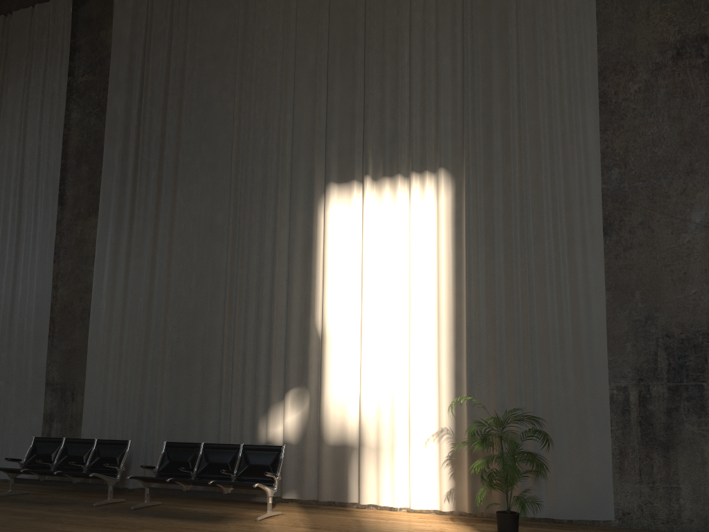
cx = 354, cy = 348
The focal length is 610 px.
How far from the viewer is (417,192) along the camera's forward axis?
8058 millimetres

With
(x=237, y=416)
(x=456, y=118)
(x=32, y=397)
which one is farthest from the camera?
(x=32, y=397)

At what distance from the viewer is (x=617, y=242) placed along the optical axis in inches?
285

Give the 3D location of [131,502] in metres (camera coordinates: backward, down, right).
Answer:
(-8.20, 2.08, -3.00)

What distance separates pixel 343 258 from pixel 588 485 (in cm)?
421

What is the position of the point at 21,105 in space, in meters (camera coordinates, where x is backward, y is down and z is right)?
(-11.03, -4.40, -6.03)

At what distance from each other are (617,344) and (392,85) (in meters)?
4.57

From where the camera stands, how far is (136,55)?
1014 centimetres

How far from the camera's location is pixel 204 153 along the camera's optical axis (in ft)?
30.8

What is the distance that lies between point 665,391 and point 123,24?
10.2 metres

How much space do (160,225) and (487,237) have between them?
5.19 metres

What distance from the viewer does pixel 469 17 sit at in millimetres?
8099

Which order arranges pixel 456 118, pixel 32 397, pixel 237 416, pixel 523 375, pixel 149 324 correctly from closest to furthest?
pixel 523 375, pixel 456 118, pixel 237 416, pixel 149 324, pixel 32 397

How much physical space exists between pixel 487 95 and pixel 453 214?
1586mm

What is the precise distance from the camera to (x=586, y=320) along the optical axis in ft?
23.3

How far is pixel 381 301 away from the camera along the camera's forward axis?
807 cm

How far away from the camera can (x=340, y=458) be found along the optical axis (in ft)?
26.3

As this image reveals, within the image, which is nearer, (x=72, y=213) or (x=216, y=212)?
(x=216, y=212)

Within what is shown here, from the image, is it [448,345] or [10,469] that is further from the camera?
[10,469]

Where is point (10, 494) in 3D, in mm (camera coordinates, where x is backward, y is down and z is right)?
(-8754, 2108, -4946)

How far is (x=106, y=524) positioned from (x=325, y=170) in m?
5.35

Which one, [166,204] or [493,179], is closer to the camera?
[493,179]

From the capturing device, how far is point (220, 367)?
8.92 meters
